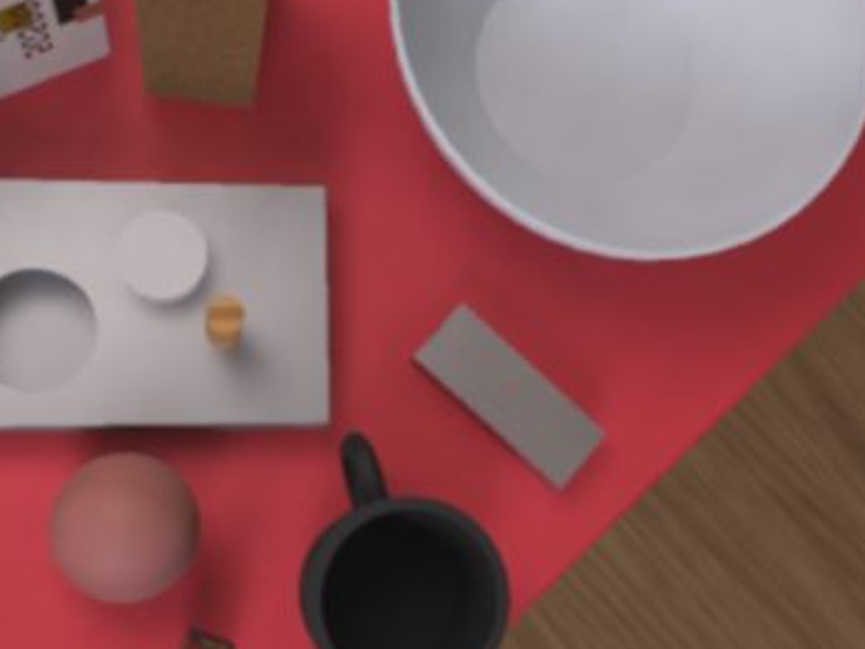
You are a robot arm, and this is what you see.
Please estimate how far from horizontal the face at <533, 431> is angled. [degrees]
0°
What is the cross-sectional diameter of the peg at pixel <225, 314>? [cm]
1.4 cm
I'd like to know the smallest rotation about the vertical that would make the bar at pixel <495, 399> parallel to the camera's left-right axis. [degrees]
41°
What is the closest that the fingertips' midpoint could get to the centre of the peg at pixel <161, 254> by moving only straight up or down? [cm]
14.3 cm
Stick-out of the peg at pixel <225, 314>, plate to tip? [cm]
4.1 cm
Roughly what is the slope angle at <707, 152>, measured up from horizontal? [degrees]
46°
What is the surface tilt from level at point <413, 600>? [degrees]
0°
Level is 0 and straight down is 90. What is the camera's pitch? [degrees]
76°
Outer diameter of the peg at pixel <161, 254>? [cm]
3.5 cm
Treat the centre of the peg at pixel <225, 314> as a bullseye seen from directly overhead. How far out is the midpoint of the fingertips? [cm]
11.2 cm
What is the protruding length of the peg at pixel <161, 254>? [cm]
1.2 cm
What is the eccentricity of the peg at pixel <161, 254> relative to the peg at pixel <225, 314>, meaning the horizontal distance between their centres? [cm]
3.7 cm
